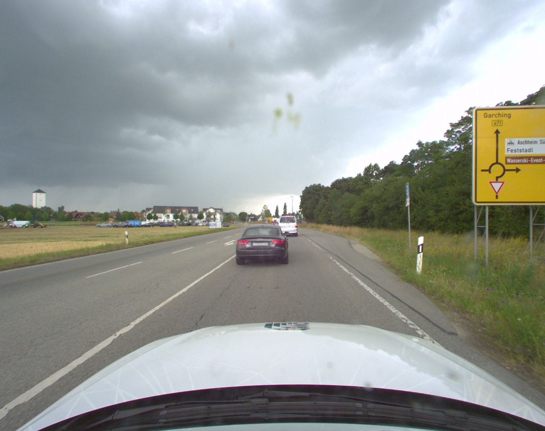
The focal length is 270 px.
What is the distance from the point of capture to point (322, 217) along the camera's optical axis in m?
58.4

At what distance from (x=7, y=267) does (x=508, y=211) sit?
75.2ft

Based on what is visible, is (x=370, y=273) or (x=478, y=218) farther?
(x=478, y=218)

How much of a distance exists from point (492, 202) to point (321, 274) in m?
5.64

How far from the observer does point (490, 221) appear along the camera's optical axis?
52.4 feet

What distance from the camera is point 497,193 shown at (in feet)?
25.9

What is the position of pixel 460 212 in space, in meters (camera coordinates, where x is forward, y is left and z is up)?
(19.32, -13.74, 0.22)

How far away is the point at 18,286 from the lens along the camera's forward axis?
7.15m

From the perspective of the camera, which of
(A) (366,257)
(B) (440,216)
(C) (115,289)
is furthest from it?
(B) (440,216)

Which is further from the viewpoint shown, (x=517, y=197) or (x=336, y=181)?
(x=336, y=181)

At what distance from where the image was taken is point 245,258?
8.70m

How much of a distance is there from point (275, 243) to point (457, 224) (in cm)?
1736

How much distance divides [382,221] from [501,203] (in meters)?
26.2

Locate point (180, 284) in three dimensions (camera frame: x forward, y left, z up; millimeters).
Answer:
(6754, 2241, -1671)

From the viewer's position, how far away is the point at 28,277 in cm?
837

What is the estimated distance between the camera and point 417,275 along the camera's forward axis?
22.0 ft

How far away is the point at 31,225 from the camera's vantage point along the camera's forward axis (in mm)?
80603

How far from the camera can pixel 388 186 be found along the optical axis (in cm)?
2845

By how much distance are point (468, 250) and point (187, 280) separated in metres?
9.45

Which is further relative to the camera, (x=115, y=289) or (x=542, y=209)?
(x=542, y=209)

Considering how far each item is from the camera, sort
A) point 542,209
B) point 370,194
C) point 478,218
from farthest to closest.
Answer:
point 370,194, point 478,218, point 542,209

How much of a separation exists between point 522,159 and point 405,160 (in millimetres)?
39596

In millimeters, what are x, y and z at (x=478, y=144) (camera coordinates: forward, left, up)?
(7987, -6218, 2102)
